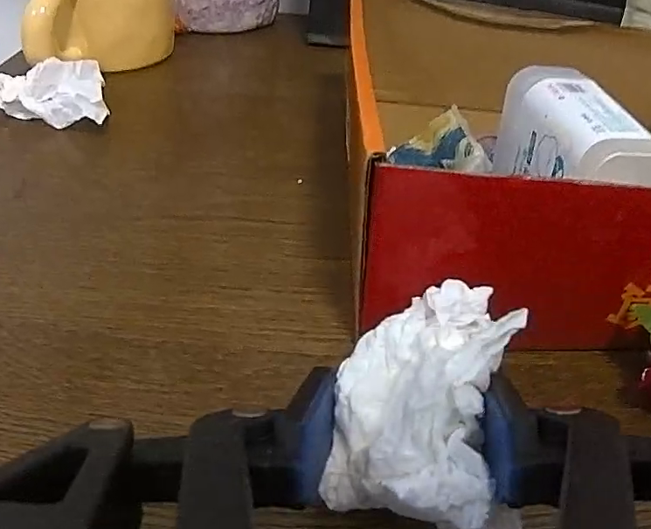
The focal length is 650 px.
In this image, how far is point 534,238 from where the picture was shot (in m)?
0.189

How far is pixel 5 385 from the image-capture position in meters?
0.196

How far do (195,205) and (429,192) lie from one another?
143mm

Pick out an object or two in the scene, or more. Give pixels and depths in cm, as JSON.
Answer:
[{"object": "white plastic bottle", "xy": [574, 129], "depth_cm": 22.9}, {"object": "crumpled white tissue", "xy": [420, 407], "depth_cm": 11.8}, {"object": "red cardboard box", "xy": [631, 267], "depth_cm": 19.6}, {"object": "brown wooden table", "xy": [61, 267], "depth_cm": 24.9}, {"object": "yellow mug", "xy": [111, 9], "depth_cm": 39.8}]

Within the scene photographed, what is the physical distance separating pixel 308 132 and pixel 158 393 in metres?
0.203

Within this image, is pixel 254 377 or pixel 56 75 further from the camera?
pixel 56 75

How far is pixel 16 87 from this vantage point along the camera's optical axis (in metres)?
0.352

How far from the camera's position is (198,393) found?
0.201 m

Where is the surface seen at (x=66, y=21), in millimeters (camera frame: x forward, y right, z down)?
(391, -177, -157)

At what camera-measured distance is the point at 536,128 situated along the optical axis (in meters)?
0.254

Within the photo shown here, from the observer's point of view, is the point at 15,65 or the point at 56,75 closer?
the point at 56,75

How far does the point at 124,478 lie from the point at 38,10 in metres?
0.358

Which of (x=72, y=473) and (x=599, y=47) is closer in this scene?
(x=72, y=473)

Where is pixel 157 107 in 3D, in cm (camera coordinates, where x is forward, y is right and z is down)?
(37.9, -10.3, -9.2)

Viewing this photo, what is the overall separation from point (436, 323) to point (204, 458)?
5.9cm

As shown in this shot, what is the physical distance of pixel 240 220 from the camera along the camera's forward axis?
0.283 meters

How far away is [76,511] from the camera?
7.3cm

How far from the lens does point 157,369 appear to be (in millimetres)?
209
